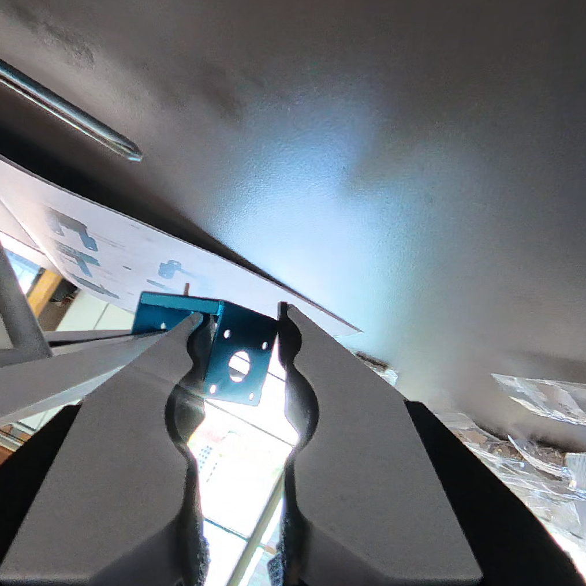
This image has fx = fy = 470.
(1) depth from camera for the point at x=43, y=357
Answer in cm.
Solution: roughly 11.7 centimetres
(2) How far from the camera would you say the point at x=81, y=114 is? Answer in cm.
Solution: roughly 12.8 centimetres
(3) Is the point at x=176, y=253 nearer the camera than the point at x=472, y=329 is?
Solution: no
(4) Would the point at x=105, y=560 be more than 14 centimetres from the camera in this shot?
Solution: no
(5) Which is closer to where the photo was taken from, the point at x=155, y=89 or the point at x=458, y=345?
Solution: the point at x=155, y=89
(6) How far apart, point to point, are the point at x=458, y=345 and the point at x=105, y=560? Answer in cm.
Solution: roughly 13.0 centimetres
